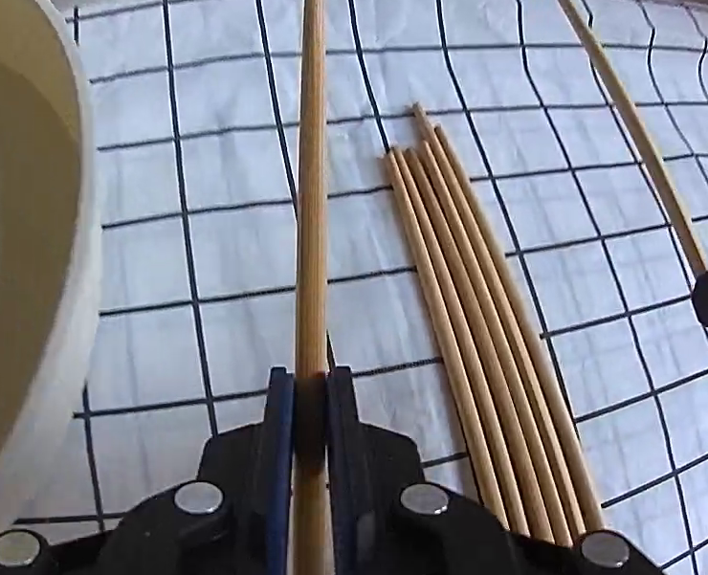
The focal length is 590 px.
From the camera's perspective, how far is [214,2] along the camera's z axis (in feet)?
0.867

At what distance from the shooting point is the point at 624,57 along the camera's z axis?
1.024 ft

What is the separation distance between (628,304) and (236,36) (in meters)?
0.229

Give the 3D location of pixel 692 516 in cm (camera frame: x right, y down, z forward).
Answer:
(15.6, 10.7, 22.3)

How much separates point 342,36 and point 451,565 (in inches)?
10.42

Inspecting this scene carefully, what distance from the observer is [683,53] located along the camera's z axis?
0.317 m

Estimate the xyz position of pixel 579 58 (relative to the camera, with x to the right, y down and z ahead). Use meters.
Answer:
(0.135, -0.131, 0.307)

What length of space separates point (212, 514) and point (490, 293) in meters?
0.184

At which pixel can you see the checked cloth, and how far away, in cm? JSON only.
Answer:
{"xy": [206, 190], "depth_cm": 24.3}

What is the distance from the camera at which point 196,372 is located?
214mm

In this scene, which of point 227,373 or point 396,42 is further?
point 396,42

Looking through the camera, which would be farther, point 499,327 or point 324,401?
point 499,327

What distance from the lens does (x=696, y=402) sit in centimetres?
24.4

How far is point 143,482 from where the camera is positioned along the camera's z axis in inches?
7.70

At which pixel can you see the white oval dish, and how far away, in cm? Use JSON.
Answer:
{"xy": [81, 133], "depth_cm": 15.3}

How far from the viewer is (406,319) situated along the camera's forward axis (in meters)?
0.235

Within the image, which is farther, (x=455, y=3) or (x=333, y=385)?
(x=455, y=3)

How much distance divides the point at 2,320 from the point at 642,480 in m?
0.266

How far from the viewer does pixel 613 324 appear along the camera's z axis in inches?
9.92
